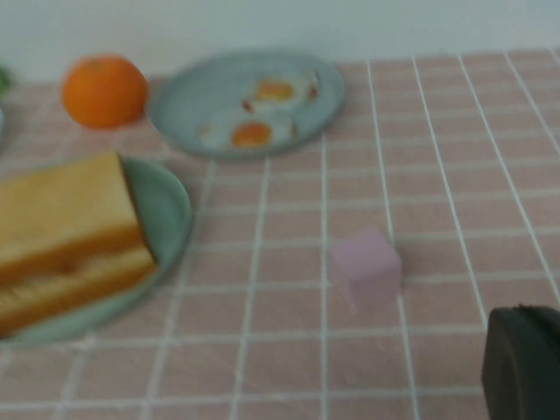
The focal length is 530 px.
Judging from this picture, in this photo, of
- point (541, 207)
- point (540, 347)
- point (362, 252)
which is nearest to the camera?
point (540, 347)

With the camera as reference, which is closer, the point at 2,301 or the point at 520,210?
the point at 2,301

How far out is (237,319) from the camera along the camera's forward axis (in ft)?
1.079

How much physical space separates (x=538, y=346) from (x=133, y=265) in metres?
0.289

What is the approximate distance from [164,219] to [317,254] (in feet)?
0.398

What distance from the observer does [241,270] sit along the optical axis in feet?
1.181

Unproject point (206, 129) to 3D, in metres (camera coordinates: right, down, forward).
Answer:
(-0.067, -0.074, 0.492)

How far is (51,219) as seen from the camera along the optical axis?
34.9 centimetres

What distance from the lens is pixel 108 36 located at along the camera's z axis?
577mm

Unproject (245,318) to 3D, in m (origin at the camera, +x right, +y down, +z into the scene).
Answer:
(-0.021, 0.067, 0.328)

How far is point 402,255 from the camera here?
1.154 feet

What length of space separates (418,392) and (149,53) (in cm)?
46.3

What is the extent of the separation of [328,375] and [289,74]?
34.7cm

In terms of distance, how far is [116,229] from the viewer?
33.7 centimetres

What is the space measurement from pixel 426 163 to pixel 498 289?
137mm

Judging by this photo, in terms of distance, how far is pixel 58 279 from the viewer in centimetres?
34.1

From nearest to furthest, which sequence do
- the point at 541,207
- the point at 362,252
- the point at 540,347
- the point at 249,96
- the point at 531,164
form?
the point at 540,347 → the point at 362,252 → the point at 541,207 → the point at 531,164 → the point at 249,96

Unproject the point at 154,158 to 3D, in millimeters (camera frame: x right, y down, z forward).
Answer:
(-110, -45, 476)

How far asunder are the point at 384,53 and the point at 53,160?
0.345m

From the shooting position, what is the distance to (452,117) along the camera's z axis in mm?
471

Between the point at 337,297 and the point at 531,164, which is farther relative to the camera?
the point at 531,164

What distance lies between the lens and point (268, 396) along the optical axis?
0.934ft
